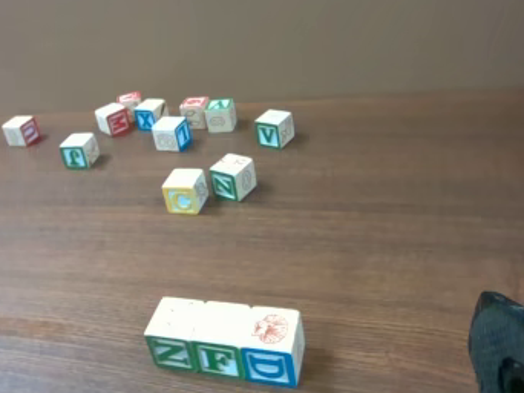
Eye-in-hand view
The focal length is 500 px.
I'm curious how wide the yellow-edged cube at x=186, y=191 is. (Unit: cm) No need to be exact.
The yellow-edged cube at x=186, y=191: about 4 cm.

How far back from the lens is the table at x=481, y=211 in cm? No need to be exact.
Estimated at 38 cm.

